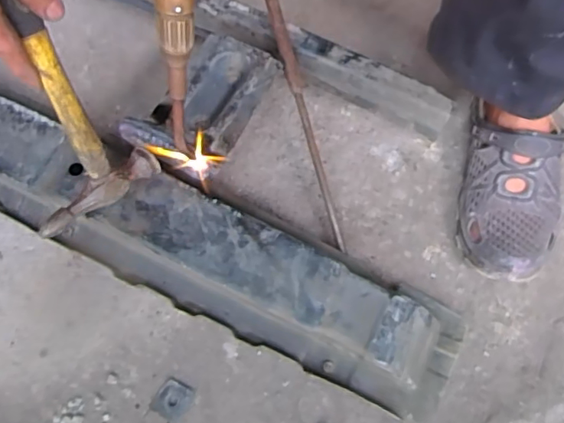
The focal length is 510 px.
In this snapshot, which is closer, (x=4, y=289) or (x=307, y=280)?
(x=307, y=280)

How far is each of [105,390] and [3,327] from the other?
0.422 feet

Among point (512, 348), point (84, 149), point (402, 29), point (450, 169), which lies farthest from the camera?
point (402, 29)

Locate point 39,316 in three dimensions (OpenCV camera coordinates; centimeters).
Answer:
(-25.5, 11.0, 53.9)

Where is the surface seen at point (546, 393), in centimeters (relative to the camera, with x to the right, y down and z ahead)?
(26.9, 18.5, 51.9)

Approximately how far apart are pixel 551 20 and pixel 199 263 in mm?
376

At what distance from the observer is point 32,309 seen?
540mm

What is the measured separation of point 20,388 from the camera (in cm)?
51.3

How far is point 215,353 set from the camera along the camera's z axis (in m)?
0.529

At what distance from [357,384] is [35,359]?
1.073 feet

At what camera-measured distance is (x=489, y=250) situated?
0.536 meters

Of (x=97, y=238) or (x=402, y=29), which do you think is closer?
(x=97, y=238)

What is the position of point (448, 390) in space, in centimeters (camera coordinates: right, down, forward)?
(17.2, 18.4, 52.5)

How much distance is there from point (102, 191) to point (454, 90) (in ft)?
1.498

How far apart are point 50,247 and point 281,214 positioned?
0.257 meters

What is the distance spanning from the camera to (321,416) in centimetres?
51.0

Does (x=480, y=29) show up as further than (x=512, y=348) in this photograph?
No

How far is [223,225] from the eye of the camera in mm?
473

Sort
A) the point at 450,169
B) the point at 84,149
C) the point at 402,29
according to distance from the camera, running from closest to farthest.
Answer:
1. the point at 84,149
2. the point at 450,169
3. the point at 402,29

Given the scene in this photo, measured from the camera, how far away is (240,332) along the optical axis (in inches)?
19.47

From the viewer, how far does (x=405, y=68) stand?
66.0 centimetres

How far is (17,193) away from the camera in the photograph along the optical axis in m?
0.506

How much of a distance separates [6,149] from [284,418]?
37.1cm
